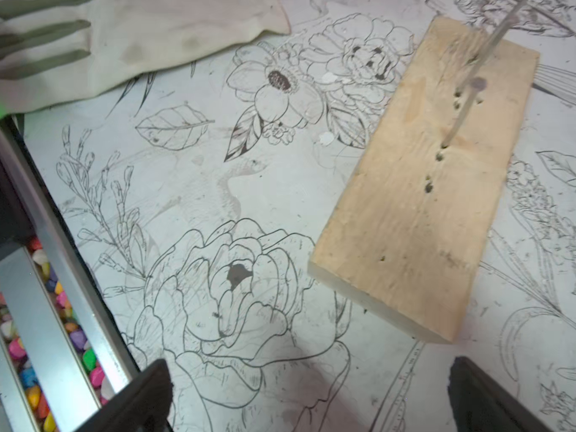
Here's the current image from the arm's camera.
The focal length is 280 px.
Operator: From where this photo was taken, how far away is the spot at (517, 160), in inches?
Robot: 8.0 inches
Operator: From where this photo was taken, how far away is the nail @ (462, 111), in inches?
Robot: 6.8 inches
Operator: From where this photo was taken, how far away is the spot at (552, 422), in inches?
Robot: 5.8 inches
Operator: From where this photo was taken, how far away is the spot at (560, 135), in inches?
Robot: 8.2 inches
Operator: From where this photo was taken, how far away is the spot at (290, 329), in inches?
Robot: 6.8 inches
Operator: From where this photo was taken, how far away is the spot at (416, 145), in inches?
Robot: 6.6 inches
